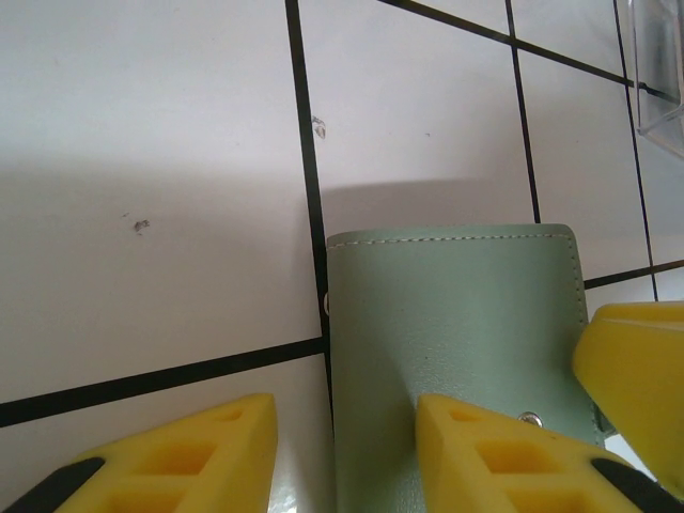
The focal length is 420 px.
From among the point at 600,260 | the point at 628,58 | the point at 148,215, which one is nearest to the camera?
the point at 148,215

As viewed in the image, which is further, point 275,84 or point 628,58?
point 628,58

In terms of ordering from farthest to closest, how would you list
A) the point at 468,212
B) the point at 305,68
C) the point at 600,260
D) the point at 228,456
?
the point at 600,260
the point at 468,212
the point at 305,68
the point at 228,456

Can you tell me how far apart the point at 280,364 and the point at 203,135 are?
55mm

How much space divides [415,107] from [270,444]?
104 mm

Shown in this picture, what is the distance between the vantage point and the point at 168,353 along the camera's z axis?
3.38 inches

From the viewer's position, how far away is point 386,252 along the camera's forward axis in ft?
0.323

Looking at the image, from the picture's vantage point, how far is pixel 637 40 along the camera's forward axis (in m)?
0.234

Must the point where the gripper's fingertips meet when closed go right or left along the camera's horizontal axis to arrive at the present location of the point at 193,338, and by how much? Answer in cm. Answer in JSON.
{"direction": "left", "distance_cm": 3.2}

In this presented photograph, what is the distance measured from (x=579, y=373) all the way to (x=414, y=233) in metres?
0.056

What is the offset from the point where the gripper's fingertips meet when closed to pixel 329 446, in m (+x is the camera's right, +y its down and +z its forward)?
(-0.004, 0.012, 0.011)

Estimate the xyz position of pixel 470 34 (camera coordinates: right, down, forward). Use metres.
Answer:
(0.047, -0.081, 0.151)

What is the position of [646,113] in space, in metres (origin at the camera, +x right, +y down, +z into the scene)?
(0.167, -0.079, 0.229)

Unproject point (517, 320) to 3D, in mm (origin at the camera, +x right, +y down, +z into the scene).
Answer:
(45, 16, 108)

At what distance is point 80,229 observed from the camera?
7.9 centimetres

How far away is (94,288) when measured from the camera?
0.080 meters

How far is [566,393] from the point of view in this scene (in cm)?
11.0

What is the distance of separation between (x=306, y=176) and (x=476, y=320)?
0.182 ft

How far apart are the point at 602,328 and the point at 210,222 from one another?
0.097 meters

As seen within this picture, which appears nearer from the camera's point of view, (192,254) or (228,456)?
(228,456)

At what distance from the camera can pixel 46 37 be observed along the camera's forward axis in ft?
0.259

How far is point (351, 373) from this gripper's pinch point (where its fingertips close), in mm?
9

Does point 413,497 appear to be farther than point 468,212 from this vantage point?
No

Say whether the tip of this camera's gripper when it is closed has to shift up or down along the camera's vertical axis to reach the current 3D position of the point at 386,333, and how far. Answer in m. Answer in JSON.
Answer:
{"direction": "up", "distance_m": 0.017}

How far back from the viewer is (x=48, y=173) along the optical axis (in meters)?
0.077

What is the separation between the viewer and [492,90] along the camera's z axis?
0.509ft

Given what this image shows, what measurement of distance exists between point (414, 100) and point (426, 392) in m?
0.088
